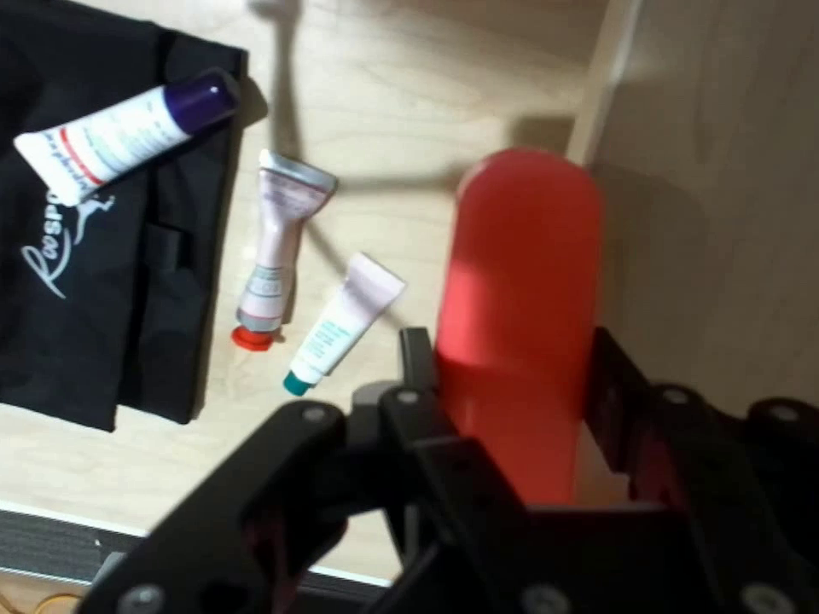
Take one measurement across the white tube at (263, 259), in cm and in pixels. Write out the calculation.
True size ~ 7.8 cm
Edge pixels: (233, 340), (300, 163)
Size in pixels = sqrt((300 - 233)**2 + (340 - 163)**2) = 189 px
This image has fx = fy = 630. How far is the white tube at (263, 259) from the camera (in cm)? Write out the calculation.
Depth = focal length * true size / size in pixels = 630 * 7.8 / 189 = 26.0 cm
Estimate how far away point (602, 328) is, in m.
0.17
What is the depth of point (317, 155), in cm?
24.2
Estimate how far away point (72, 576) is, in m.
1.36
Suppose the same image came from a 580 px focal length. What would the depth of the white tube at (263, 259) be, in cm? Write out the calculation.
Depth = focal length * true size / size in pixels = 580 * 7.8 / 189 = 23.9 cm
